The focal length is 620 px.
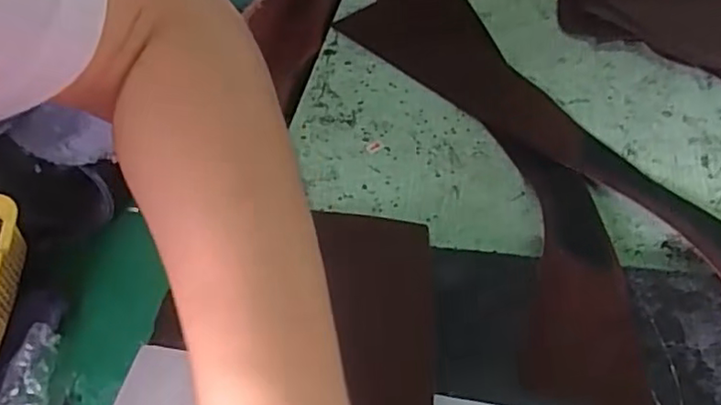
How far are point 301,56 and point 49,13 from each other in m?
0.28

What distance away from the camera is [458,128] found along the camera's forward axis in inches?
16.26

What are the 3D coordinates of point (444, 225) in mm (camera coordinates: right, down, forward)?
(51, 14, 368)

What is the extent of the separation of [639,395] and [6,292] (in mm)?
1181

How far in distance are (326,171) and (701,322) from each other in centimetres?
23.0

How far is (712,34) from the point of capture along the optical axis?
1.390ft

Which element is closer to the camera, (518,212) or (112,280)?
(518,212)

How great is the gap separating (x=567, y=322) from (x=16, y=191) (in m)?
1.25

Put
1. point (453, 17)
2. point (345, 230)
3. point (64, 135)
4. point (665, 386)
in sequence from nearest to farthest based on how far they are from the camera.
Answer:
point (665, 386) < point (345, 230) < point (453, 17) < point (64, 135)

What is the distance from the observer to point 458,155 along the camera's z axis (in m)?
0.40

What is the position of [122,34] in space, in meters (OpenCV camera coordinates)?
(-0.087, -0.062, 0.235)

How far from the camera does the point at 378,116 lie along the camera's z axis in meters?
0.43

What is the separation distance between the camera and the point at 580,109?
0.41 meters

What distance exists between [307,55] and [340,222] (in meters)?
0.18

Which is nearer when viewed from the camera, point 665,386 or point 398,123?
point 665,386

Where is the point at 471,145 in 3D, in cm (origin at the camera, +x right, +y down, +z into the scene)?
(7.3, -3.7, 40.4)

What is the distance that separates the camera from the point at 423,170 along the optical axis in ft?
1.28

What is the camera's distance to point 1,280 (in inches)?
44.74

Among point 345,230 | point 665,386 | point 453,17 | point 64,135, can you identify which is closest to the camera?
point 665,386

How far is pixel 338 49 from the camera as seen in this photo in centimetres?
47.5

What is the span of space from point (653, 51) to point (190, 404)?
0.39 meters

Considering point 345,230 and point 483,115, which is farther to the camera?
point 483,115

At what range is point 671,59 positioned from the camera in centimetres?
43.4
